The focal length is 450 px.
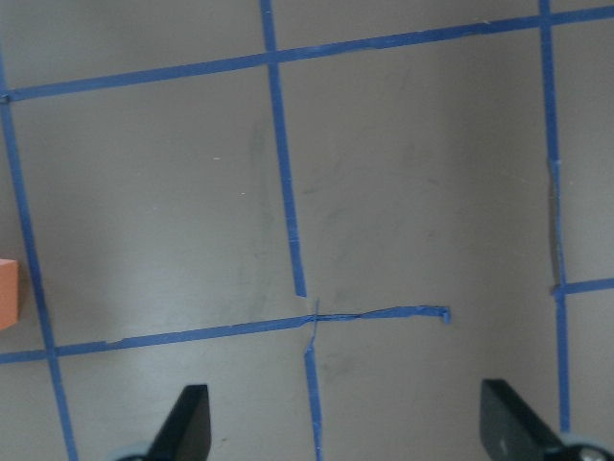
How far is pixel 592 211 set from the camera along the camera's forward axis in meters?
0.398

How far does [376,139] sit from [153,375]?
30.4 cm

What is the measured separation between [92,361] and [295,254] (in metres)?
0.222

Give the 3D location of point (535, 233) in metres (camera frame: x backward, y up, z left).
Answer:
(-0.402, -0.002, -0.206)

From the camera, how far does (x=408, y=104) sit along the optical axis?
1.272 ft

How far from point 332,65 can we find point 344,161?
83 millimetres

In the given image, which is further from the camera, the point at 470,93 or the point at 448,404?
the point at 448,404

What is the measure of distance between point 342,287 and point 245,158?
14.6 centimetres

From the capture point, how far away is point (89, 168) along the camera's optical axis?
40.0 cm

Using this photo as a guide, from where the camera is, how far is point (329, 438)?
433 mm

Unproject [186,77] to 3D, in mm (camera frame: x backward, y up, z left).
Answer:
(-387, 134, 106)

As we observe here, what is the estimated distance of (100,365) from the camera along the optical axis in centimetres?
42.6

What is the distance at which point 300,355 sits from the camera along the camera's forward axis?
42.2cm

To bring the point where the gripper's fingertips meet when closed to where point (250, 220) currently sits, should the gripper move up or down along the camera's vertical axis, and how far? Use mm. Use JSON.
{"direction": "up", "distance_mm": 68}

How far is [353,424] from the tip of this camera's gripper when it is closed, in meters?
0.301

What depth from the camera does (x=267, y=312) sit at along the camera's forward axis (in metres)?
0.416

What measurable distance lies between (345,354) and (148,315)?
0.190 m

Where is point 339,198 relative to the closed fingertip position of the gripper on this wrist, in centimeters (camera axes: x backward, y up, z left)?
(-24.0, 8.8, -1.6)

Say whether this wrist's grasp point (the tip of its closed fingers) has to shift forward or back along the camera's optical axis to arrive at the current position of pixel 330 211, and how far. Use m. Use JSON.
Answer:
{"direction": "forward", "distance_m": 0.242}

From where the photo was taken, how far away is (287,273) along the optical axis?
41.1 centimetres

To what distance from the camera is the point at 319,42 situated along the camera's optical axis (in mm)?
382

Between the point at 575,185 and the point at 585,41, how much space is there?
4.82 inches

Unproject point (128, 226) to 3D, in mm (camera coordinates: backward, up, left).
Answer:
(-407, 5, 164)

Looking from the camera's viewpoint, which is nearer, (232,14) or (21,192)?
(232,14)
